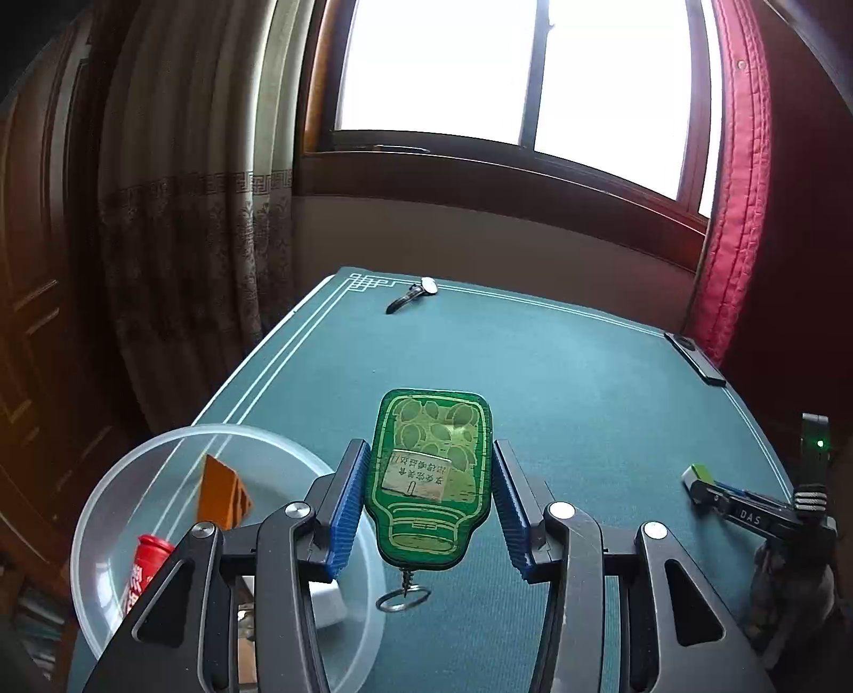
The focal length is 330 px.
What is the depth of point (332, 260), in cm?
78.4
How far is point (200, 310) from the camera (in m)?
0.728
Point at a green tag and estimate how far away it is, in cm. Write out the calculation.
Location: (427, 487)
Endpoints: (366, 477), (490, 483)
Size in pixels = √((490 − 366)² + (483 − 477)²) = 124 px
True size ≈ 4.0 cm
Distance = focal length × true size / size in pixels = 330 × 4.0 / 124 = 10.6 cm
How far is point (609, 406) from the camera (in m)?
0.339
